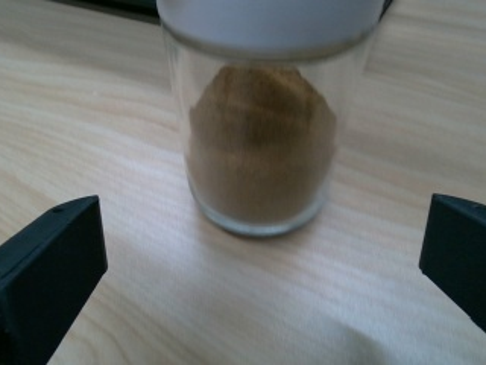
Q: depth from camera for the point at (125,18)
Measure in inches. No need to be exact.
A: 7
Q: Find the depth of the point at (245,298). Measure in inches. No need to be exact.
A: 3
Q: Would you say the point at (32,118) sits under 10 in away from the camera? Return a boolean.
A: true
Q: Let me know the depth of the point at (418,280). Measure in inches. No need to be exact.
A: 3
